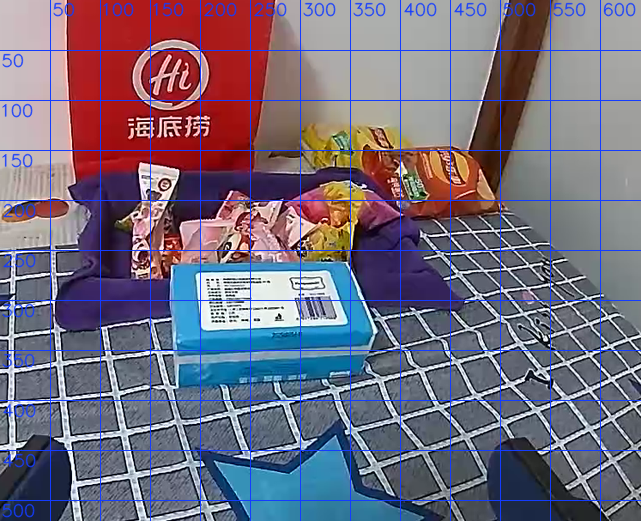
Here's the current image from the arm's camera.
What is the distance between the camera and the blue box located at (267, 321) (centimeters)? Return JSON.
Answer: {"result_cm": 39.4}
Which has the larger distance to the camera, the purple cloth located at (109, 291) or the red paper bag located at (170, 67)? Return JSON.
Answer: {"result": "red paper bag"}
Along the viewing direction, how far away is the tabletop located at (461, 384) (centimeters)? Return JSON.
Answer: {"result_cm": 45.6}
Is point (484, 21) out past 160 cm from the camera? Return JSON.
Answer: {"result": false}
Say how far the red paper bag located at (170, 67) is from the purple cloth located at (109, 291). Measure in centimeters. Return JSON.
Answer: {"result_cm": 26.0}
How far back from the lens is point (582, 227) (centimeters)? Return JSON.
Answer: {"result_cm": 79.3}
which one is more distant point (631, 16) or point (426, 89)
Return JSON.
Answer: {"result": "point (426, 89)"}
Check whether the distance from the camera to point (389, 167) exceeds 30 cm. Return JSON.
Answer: {"result": true}
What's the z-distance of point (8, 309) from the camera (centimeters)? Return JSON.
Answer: {"result_cm": 42.0}
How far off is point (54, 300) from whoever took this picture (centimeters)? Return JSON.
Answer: {"result_cm": 44.1}
